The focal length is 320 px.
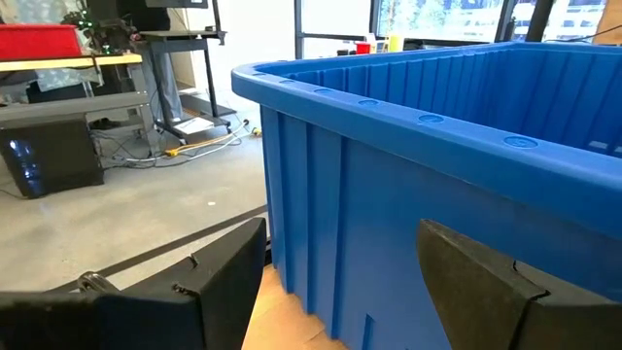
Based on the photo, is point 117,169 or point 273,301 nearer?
point 273,301

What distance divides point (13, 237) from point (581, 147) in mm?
2409

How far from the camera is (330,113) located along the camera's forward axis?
0.15 meters

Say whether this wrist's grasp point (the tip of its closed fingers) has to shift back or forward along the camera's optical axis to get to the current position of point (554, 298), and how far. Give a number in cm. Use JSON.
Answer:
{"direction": "back", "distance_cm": 5.4}

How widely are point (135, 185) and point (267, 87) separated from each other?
2.40m

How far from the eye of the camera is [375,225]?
0.17 m

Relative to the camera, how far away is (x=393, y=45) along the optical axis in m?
2.34

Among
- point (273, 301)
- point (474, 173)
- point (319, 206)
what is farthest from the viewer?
point (273, 301)

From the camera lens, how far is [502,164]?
0.10 metres

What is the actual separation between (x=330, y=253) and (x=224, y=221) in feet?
5.71

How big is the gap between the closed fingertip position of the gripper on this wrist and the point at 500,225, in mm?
58

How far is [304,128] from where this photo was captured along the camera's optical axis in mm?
191

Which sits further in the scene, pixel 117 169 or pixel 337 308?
pixel 117 169

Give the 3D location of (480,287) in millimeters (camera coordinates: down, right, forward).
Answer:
(25, 38, 70)

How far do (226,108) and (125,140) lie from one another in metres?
1.42

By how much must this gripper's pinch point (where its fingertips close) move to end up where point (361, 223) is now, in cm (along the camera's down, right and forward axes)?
(0.7, 1.7, 7.0)

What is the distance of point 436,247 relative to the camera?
89mm

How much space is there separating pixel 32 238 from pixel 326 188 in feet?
7.09

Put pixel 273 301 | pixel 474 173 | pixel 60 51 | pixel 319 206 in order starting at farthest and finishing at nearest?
1. pixel 60 51
2. pixel 273 301
3. pixel 319 206
4. pixel 474 173

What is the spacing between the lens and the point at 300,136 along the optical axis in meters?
0.20

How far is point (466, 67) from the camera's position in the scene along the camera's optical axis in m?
0.41

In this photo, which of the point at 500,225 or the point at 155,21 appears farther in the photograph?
the point at 155,21

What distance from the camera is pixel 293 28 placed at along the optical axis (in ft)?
17.42

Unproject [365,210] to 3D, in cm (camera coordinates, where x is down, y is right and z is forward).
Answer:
(1.8, 2.8, 17.2)

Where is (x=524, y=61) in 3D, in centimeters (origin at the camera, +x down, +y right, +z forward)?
(-18.9, 34.2, 50.6)

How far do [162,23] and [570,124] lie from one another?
309.4cm

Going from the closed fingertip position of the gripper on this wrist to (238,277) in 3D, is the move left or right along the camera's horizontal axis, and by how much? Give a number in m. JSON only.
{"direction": "left", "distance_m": 0.029}
